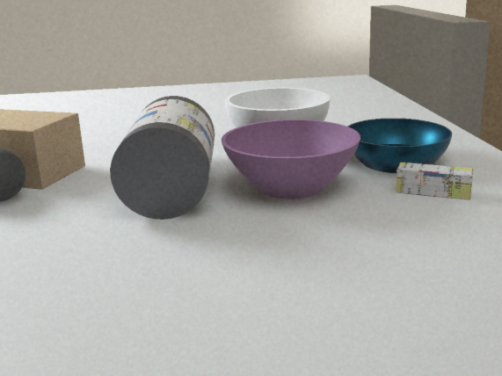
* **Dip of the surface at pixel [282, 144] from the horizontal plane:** 55°
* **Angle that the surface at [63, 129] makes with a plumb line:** 0°
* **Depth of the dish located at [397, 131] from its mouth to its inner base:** 2 cm
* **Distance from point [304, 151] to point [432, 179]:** 12 cm
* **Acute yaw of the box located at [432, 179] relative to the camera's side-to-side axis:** 22°
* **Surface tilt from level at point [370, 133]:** 63°
